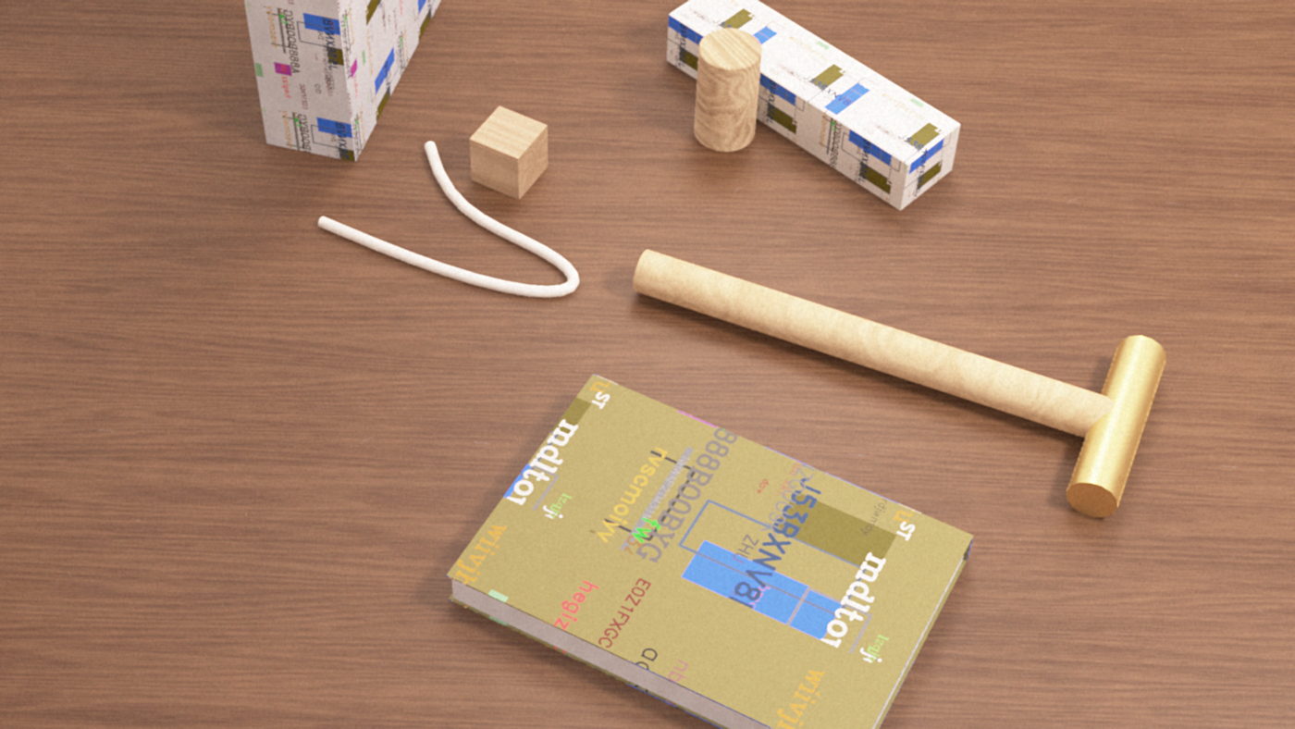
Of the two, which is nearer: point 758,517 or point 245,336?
point 758,517

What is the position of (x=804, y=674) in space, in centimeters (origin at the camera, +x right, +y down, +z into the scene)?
(7.5, 14.8, 95.4)

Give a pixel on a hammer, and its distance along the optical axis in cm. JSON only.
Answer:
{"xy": [943, 368], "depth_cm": 108.2}

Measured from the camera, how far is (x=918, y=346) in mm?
1088

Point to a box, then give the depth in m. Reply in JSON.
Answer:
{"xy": [828, 101], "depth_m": 1.196}

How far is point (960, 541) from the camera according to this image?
3.307 feet

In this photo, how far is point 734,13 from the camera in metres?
1.247

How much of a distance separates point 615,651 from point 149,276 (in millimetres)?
374

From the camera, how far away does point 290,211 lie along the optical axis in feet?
3.863

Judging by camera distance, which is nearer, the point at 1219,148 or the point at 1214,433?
the point at 1214,433

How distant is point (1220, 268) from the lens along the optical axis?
3.831ft

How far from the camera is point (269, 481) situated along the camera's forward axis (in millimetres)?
1048

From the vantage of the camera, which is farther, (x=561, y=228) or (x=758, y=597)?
(x=561, y=228)

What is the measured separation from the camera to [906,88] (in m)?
1.263

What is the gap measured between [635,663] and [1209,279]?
1.425 feet

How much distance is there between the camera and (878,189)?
1194 mm

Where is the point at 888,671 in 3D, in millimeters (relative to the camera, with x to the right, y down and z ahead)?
(115, 146, 957)

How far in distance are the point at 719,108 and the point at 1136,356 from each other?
28.8 centimetres

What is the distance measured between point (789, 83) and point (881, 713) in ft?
1.359
